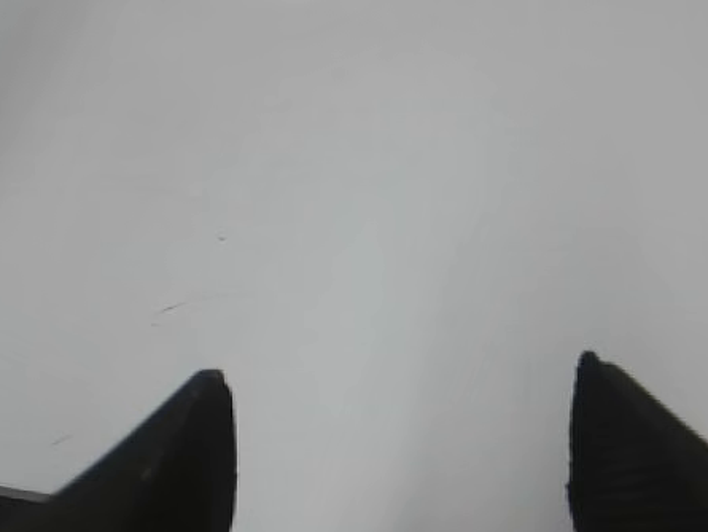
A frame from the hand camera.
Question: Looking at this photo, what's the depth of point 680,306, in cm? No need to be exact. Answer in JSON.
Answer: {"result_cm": 38}

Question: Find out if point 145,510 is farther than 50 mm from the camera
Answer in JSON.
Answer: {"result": true}

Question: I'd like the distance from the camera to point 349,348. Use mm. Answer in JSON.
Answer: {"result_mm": 377}

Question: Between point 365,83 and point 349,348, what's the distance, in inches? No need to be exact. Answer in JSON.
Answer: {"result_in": 7}

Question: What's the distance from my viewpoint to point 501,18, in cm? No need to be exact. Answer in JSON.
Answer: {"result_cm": 50}

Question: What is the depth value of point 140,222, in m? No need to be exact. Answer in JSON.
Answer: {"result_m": 0.43}

